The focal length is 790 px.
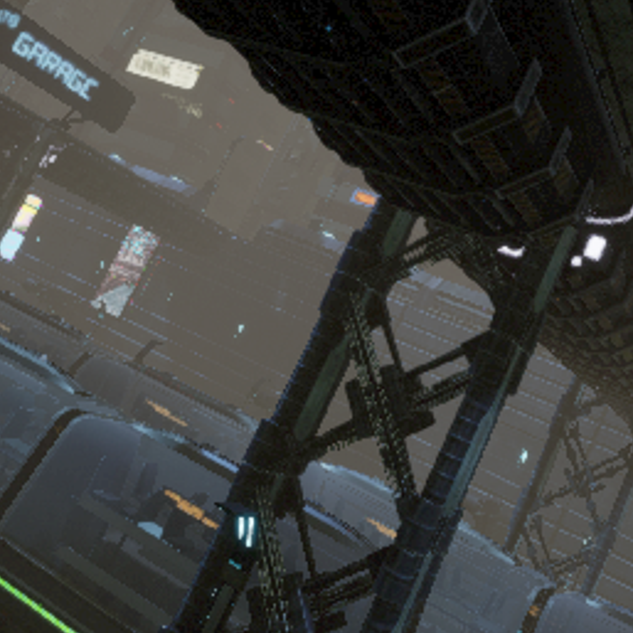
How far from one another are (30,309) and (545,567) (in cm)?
1980

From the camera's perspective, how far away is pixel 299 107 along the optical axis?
8337mm

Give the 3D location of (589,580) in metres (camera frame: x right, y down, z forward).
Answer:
(7.70, 7.39, 21.24)

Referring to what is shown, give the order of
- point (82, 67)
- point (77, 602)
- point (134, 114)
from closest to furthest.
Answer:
point (77, 602) → point (82, 67) → point (134, 114)

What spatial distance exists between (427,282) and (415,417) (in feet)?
103

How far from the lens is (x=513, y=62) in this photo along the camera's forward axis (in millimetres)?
7006

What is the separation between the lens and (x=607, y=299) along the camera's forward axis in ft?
41.4

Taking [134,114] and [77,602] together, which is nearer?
[77,602]

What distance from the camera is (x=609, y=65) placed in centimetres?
828

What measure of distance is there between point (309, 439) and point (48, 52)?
2754cm

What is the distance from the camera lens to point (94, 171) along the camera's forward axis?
135ft

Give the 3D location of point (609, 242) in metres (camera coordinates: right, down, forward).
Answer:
(4.64, -1.17, 11.73)

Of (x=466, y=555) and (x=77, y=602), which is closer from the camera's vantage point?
(x=77, y=602)

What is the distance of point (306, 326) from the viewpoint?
44657mm

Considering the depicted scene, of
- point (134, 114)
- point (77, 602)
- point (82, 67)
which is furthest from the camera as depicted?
point (134, 114)

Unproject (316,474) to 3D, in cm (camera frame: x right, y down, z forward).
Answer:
(24, 466, 2441)

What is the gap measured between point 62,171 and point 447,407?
21118mm

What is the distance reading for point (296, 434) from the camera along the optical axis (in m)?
11.9

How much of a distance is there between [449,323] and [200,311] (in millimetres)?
15777

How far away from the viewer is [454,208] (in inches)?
375

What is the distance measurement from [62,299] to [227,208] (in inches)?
1086

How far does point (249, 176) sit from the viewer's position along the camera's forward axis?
7819 cm
